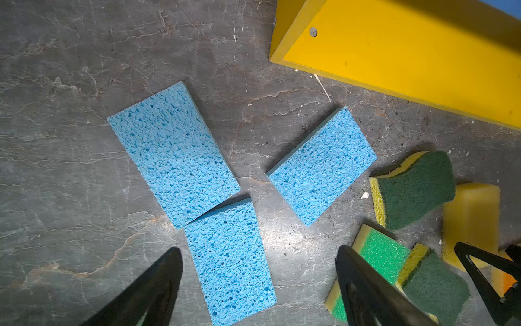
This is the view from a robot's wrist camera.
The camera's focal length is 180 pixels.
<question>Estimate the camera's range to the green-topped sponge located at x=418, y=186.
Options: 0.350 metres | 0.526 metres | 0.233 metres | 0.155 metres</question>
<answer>0.233 metres</answer>
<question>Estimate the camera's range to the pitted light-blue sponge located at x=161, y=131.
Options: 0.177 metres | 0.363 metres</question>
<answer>0.177 metres</answer>
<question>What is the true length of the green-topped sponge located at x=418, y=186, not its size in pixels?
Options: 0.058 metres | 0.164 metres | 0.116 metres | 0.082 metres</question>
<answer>0.116 metres</answer>
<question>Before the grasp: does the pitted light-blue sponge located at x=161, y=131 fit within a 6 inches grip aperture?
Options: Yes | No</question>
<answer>Yes</answer>
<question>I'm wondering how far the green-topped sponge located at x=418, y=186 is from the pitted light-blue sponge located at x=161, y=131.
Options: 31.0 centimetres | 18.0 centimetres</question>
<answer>31.0 centimetres</answer>
